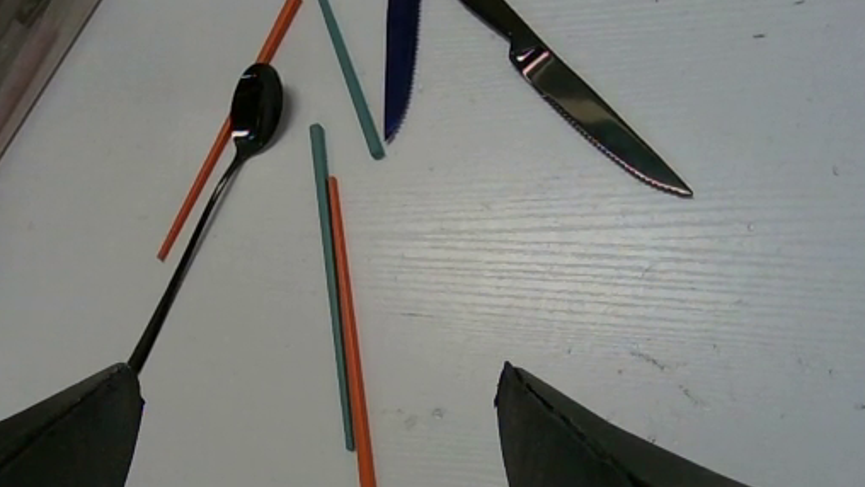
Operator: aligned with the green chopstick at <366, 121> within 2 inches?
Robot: no
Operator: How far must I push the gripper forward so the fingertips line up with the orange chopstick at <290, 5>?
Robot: 12.8 inches
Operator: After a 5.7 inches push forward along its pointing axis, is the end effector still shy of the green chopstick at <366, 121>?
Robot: yes
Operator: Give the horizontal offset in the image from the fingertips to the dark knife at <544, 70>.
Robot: 4.2 inches to the right
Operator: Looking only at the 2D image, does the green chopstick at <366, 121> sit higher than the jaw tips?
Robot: yes
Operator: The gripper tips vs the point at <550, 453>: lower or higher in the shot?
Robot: higher
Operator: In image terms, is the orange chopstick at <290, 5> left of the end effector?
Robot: yes
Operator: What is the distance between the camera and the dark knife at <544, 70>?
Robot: 13.3 inches
